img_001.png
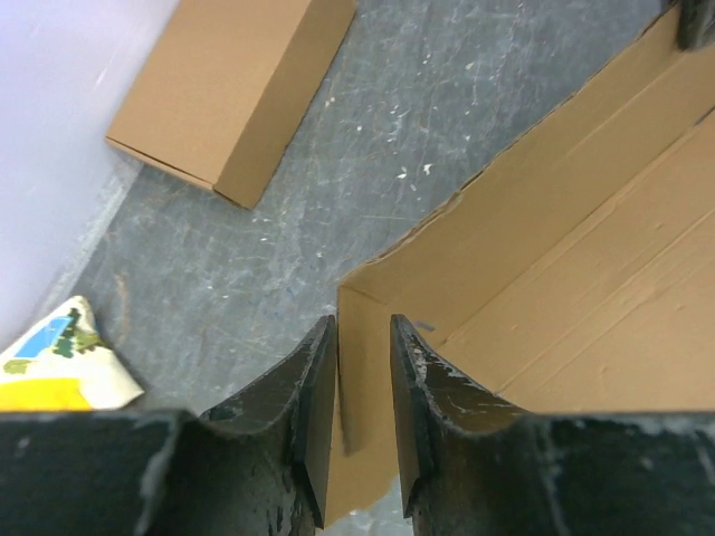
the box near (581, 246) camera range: 13.6 in
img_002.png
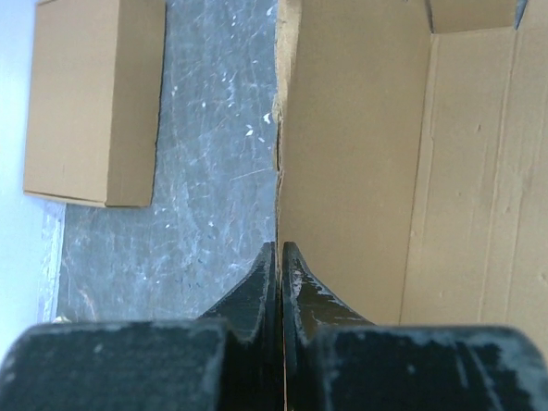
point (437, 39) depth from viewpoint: 11.0 in
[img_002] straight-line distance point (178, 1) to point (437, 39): 12.5 in
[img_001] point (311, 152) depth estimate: 18.3 in
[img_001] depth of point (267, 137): 17.7 in
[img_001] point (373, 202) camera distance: 16.7 in
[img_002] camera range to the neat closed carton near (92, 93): 16.6 in
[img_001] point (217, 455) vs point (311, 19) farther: point (311, 19)
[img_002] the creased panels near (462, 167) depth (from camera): 10.7 in
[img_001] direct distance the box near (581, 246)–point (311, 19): 13.3 in
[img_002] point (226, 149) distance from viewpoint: 15.7 in
